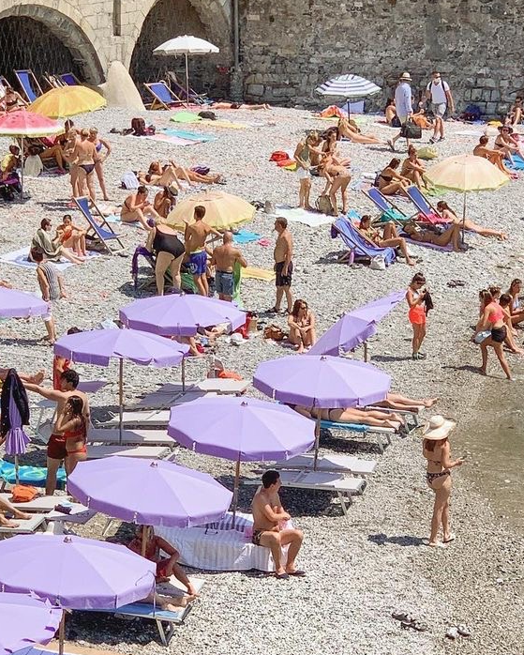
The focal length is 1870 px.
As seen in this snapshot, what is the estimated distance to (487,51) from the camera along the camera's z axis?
1459 inches

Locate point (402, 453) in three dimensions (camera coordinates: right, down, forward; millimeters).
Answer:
(1492, 1336, 19746)

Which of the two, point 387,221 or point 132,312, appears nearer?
point 132,312

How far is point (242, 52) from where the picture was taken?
38.4 m

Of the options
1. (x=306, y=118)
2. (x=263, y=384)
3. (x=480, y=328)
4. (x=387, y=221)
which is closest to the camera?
(x=263, y=384)

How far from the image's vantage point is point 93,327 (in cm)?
2226

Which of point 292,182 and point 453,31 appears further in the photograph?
point 453,31

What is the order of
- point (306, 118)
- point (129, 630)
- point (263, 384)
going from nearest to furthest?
1. point (129, 630)
2. point (263, 384)
3. point (306, 118)

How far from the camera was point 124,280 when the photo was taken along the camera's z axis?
2442cm

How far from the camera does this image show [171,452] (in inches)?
727

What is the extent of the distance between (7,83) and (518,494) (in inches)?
714

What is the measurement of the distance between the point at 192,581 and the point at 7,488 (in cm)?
245

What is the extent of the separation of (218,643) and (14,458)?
12.9 ft

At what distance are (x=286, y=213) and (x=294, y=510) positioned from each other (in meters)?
11.0

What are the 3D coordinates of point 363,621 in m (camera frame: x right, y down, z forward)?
(0.85, 2.46, 15.51)

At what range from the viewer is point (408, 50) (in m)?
37.4

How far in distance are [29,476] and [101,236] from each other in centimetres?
850

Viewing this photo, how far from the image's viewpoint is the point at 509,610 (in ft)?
53.0

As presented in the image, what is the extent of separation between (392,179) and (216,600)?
1444 centimetres

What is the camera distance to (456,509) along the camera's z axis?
1850cm

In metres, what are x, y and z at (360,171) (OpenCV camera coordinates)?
(1.64, -2.60, 31.31)

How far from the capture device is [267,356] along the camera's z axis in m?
22.1

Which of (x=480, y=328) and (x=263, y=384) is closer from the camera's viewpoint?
(x=263, y=384)
